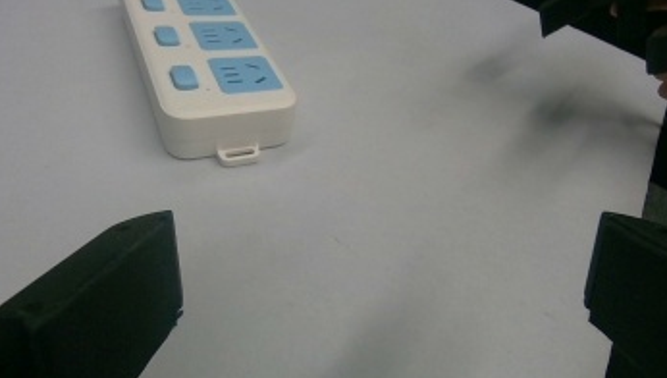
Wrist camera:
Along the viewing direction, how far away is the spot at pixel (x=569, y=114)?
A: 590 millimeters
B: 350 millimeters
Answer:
B
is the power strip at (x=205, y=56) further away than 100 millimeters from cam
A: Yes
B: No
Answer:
A
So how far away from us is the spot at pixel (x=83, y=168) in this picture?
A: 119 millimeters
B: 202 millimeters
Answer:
B
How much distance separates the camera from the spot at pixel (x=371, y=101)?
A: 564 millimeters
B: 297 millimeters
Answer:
B
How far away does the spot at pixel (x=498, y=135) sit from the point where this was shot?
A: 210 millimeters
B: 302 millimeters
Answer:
B
